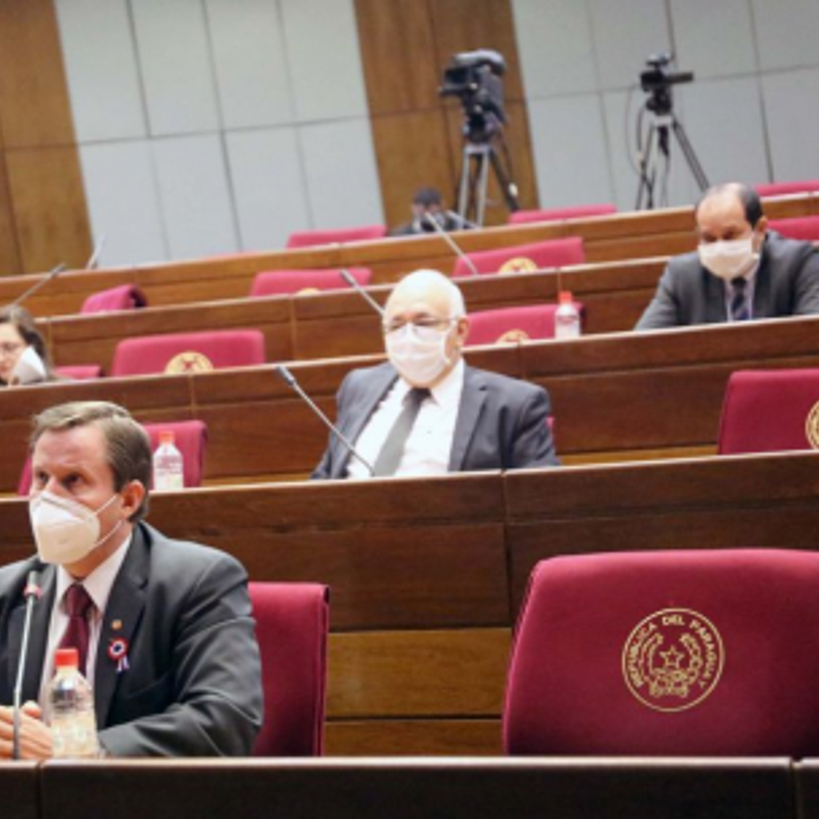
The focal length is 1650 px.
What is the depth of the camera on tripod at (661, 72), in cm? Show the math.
Edge pixels: (639, 80), (693, 72)
Actual span ≈ 33.5 cm
Span in the image = √((693 - 639)² + (80 - 72)²) = 55 px
Distance from the camera = focal length · actual span / span in the image = 1650 · 33.5 / 55 = 1005.0 cm
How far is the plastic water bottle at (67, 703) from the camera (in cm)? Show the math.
Edge pixels: (61, 648), (75, 759)
Actual span ≈ 15.9 cm
Span in the image = √((75 - 61)² + (759 - 648)²) = 112 px
Distance from the camera = focal length · actual span / span in the image = 1650 · 15.9 / 112 = 234.2 cm
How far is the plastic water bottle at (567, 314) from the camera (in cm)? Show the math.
Edge pixels: (568, 290), (567, 339)
Actual span ≈ 16.0 cm
Span in the image = √((568 - 567)² + (339 - 290)²) = 49 px
Distance from the camera = focal length · actual span / span in the image = 1650 · 16.0 / 49 = 538.8 cm
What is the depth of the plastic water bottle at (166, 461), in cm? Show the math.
Edge pixels: (166, 431), (168, 491)
Actual span ≈ 15.8 cm
Span in the image = √((168 - 166)² + (491 - 431)²) = 60 px
Distance from the camera = focal length · actual span / span in the image = 1650 · 15.8 / 60 = 434.5 cm
